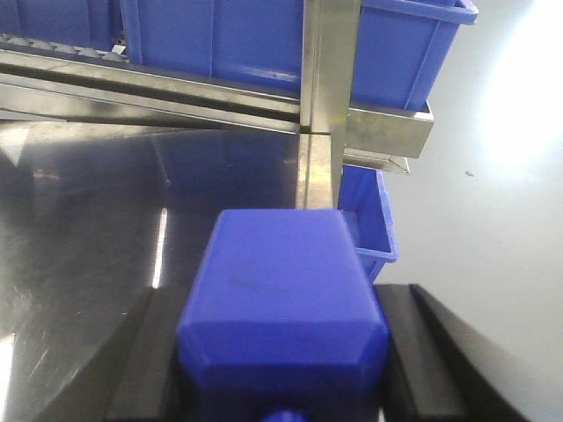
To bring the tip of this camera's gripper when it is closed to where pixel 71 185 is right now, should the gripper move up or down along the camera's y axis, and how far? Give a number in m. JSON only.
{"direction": "up", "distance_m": 0.043}

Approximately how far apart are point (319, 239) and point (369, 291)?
1.9 cm

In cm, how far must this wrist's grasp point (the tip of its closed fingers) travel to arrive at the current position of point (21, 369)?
30.3

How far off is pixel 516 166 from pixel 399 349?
2.41m

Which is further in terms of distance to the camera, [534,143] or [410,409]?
[534,143]

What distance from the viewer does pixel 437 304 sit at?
0.326 ft

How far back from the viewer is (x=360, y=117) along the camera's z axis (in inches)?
26.73

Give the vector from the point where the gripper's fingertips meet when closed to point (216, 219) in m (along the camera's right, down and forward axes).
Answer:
(-0.072, -0.004, 0.371)

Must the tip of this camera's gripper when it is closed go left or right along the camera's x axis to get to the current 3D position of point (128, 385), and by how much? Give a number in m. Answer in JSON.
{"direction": "left", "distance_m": 0.026}

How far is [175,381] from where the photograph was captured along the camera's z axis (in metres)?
0.08

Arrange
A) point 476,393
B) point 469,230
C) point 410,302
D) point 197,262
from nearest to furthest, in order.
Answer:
point 476,393
point 410,302
point 197,262
point 469,230

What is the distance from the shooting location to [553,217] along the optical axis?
188.7cm

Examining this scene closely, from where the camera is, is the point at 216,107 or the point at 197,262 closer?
the point at 197,262

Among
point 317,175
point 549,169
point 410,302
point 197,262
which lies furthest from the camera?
point 549,169

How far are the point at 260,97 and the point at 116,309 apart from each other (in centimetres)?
41.5

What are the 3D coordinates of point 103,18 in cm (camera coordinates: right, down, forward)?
(-30.0, -30.1, 74.2)

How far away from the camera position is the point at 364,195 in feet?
4.39

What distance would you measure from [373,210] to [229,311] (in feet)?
3.94

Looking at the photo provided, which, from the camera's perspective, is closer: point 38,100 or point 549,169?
point 38,100

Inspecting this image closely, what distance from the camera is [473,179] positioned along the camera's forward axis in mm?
2075

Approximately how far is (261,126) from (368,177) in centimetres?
71.2

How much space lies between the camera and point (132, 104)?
0.67 metres

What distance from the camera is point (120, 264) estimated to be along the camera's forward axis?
426mm

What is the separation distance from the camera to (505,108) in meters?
2.71

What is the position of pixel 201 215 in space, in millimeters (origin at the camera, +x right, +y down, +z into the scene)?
(-91, 22, 494)

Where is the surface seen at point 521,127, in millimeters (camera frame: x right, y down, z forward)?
(1389, -403, 2542)
